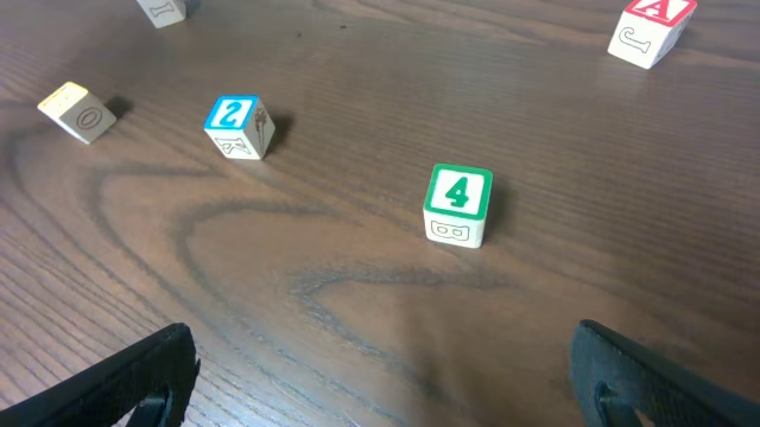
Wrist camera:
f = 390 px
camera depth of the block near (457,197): 187 millimetres
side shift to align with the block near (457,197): right by 39 millimetres
